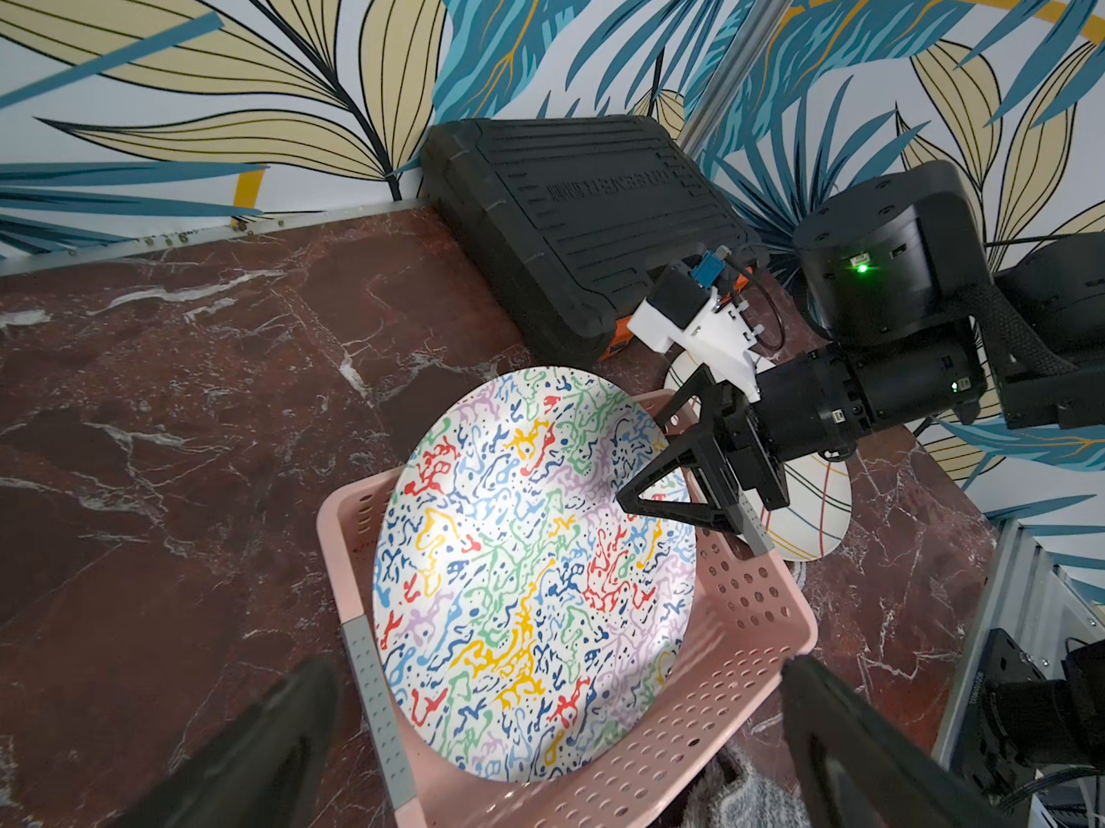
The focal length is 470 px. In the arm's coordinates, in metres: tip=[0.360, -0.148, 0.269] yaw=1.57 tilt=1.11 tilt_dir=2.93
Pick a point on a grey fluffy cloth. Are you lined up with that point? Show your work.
Grey fluffy cloth: at (734, 797)
Where the gripper would land, going straight down: (413, 724)
Error right in the image ~ 0.218 m
Error up in the image ~ -0.038 m
Image right, in the arm's axes = (cos(yaw), sin(yaw)) = (cos(1.57), sin(1.57)) = (0.001, 1.000)
Image up, in the arm's axes = (-sin(yaw), cos(yaw)) = (-1.000, 0.001)
Move = error right * image right + error up * image up = 0.218 * (0.001, 1.000) + (-0.038) * (-1.000, 0.001) = (0.038, 0.218) m
New position = tip + move = (0.360, -0.148) + (0.038, 0.218) = (0.398, 0.070) m
Length of the move = sqrt(0.038**2 + 0.218**2) = 0.221 m
Lined up (within 0.02 m)? 0.221 >= 0.02, so no
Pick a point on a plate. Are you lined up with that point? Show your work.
Plate: at (532, 590)
Where the gripper would land, going straight down: (413, 724)
Error right in the image ~ 0.064 m
Error up in the image ~ 0.070 m
Image right, in the arm's axes = (cos(yaw), sin(yaw)) = (cos(1.57), sin(1.57)) = (0.001, 1.000)
Image up, in the arm's axes = (-sin(yaw), cos(yaw)) = (-1.000, 0.001)
Move = error right * image right + error up * image up = 0.064 * (0.001, 1.000) + 0.070 * (-1.000, 0.001) = (-0.070, 0.064) m
New position = tip + move = (0.360, -0.148) + (-0.070, 0.064) = (0.290, -0.084) m
Length of the move = sqrt((-0.070)**2 + 0.064**2) = 0.095 m
Lined up (within 0.02 m)? 0.095 >= 0.02, so no
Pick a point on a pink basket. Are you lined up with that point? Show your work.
Pink basket: at (753, 622)
Where the gripper would land, going straight down: (413, 724)
Error right in the image ~ 0.256 m
Error up in the image ~ 0.066 m
Image right, in the arm's axes = (cos(yaw), sin(yaw)) = (cos(1.57), sin(1.57)) = (0.001, 1.000)
Image up, in the arm's axes = (-sin(yaw), cos(yaw)) = (-1.000, 0.001)
Move = error right * image right + error up * image up = 0.256 * (0.001, 1.000) + 0.066 * (-1.000, 0.001) = (-0.066, 0.256) m
New position = tip + move = (0.360, -0.148) + (-0.066, 0.256) = (0.294, 0.108) m
Length of the move = sqrt((-0.066)**2 + 0.256**2) = 0.264 m
Lined up (within 0.02 m)? 0.264 >= 0.02, so no
